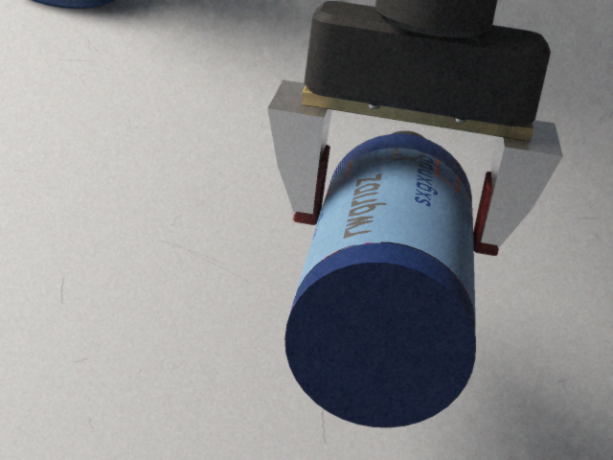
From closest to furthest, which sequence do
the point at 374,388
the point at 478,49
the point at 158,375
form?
the point at 374,388 → the point at 478,49 → the point at 158,375

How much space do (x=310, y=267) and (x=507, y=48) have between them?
11.1 centimetres

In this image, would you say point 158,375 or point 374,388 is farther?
point 158,375

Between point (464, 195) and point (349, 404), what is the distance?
11.5 cm

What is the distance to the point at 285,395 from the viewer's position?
517mm

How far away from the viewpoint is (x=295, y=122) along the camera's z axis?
40.6 cm

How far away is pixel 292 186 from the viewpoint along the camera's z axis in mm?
424

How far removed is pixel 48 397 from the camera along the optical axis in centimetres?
47.1

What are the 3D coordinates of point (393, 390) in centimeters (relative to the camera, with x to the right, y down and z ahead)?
(3.0, 5.6, 36.4)

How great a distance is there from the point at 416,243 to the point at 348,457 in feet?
0.578

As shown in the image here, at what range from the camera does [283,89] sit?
42.8 cm

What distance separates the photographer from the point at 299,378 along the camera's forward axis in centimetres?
36.7

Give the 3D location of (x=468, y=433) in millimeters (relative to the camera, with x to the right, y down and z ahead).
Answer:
(84, 105, 538)

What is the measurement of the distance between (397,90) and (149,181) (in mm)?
238

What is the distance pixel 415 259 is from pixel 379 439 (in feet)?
0.625

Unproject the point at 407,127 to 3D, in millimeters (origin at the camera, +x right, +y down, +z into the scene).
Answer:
(71, -71, 729)

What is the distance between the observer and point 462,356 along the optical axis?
35.5cm

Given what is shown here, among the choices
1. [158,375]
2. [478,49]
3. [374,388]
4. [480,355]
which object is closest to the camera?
[374,388]

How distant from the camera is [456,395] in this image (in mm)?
361

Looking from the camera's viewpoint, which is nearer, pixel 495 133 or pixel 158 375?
pixel 495 133

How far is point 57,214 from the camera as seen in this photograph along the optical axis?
557 mm
